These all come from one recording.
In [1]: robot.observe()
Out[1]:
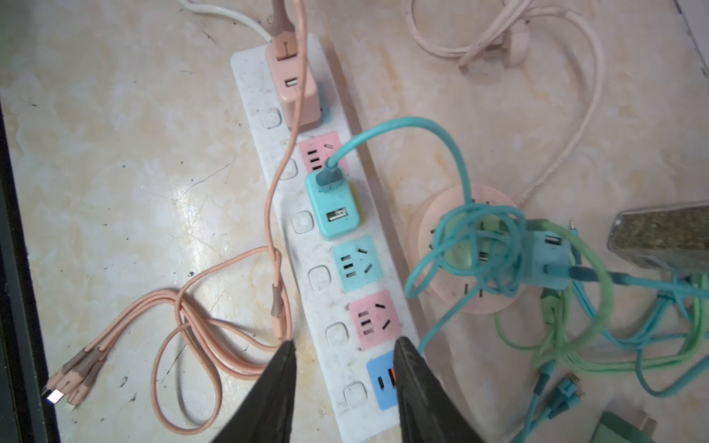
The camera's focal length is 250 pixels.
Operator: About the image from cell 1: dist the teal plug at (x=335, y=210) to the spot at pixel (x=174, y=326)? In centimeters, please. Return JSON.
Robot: {"answer_cm": 17.0}
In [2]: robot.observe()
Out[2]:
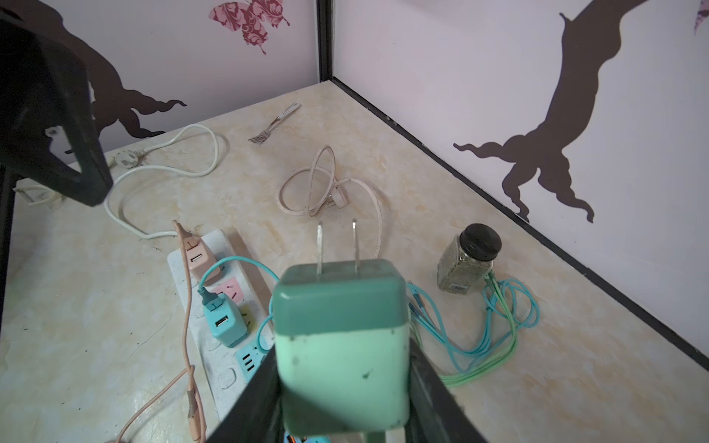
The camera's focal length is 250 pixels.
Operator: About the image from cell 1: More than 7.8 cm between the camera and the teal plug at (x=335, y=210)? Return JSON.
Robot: {"answer": true}
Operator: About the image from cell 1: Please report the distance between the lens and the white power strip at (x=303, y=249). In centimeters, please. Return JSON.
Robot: {"answer_cm": 19.2}
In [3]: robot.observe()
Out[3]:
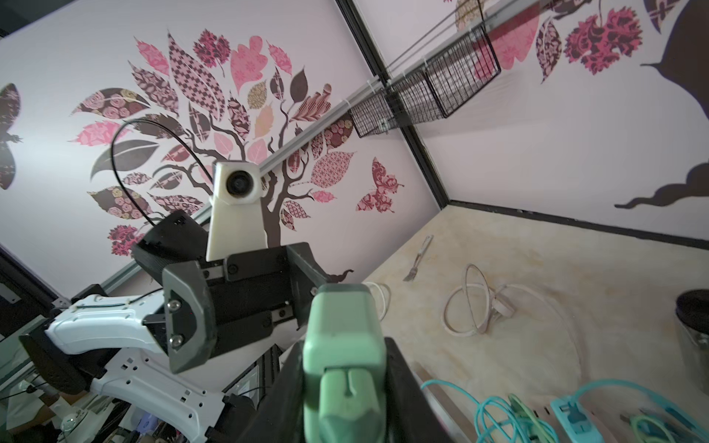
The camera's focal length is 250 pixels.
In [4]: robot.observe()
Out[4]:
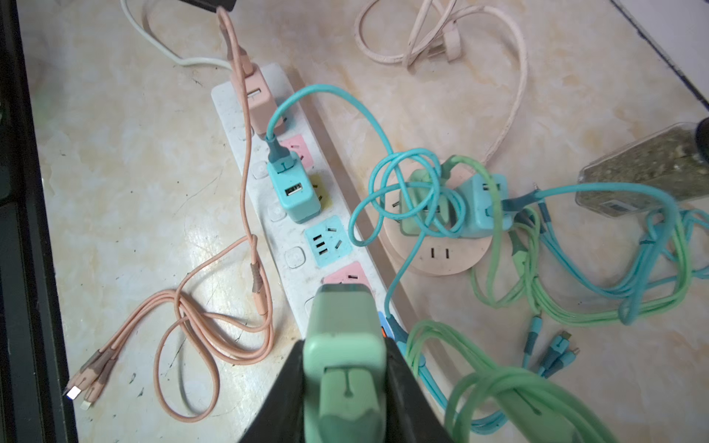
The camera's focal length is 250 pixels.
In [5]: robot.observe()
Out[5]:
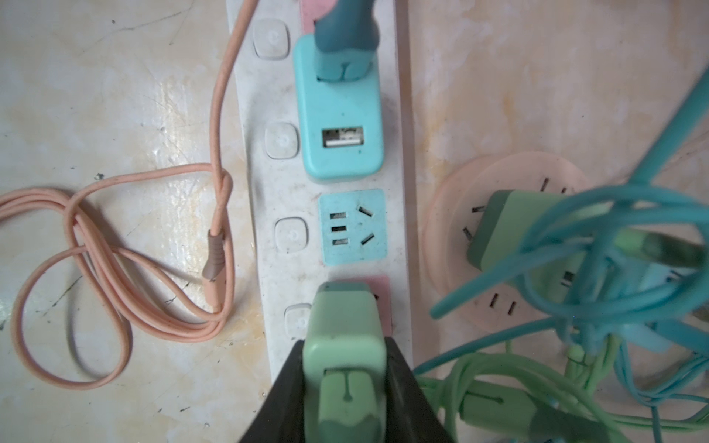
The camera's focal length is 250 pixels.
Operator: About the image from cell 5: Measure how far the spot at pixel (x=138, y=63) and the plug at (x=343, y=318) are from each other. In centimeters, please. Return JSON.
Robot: {"answer_cm": 16.2}
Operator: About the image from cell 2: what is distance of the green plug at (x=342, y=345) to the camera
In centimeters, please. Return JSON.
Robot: {"answer_cm": 7.2}
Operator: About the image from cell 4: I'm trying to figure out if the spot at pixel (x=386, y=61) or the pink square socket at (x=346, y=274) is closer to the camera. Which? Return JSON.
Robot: {"answer": "pink square socket at (x=346, y=274)"}
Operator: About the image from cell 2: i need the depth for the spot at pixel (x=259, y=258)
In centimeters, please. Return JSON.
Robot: {"answer_cm": 38.3}
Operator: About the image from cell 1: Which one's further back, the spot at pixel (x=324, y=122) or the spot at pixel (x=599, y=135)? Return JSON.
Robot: {"answer": "spot at pixel (x=599, y=135)"}
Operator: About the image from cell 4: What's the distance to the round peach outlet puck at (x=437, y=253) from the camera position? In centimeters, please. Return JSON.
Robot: {"answer_cm": 21.4}
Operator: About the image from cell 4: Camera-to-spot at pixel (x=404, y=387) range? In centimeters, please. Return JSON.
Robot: {"answer_cm": 6.9}
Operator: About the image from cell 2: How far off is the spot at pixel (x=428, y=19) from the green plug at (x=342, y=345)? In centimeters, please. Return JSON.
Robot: {"answer_cm": 56.8}
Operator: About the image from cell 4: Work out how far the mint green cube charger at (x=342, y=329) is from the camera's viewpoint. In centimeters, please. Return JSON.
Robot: {"answer_cm": 7.8}
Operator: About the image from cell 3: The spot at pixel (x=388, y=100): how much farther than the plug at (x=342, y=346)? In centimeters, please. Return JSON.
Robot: {"answer_cm": 70.8}
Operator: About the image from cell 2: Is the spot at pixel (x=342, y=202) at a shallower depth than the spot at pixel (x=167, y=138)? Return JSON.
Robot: {"answer": true}
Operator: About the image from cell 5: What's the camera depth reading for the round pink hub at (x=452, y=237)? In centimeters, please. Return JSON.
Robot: {"answer_cm": 13.4}
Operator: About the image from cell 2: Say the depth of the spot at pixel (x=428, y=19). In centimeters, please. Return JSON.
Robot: {"answer_cm": 46.7}
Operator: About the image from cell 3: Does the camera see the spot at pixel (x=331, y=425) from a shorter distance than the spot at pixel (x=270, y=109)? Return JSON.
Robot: {"answer": true}
